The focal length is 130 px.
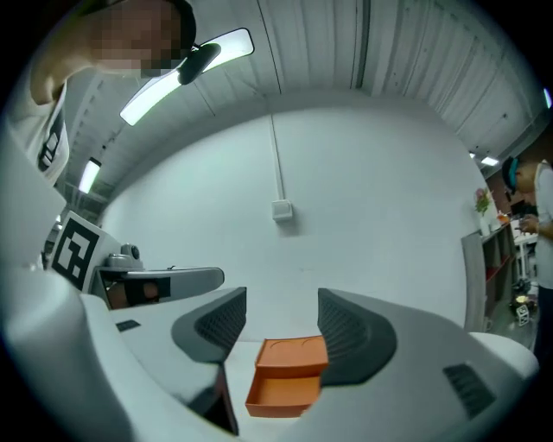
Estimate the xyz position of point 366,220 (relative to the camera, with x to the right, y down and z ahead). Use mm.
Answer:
(386, -11, 505)

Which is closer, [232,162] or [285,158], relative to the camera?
[285,158]

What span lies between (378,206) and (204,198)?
935mm

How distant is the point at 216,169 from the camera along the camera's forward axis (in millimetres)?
778

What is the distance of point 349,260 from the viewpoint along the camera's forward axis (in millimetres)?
480

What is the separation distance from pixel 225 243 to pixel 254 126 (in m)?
0.85

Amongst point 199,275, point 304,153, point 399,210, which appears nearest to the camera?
point 199,275

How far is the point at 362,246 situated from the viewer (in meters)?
0.48

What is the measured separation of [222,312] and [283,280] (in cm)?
48.0

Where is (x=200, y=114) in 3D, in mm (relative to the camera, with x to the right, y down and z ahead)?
(-808, -1129, 1002)

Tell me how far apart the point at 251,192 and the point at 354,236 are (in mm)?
538

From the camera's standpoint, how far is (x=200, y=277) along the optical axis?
0.13 metres

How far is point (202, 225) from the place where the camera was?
26.81 inches

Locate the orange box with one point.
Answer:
(289, 376)

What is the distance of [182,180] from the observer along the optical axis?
84.0cm

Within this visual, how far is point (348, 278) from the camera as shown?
1.514 feet

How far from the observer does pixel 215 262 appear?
60.4 cm

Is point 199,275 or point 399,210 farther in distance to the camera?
point 399,210
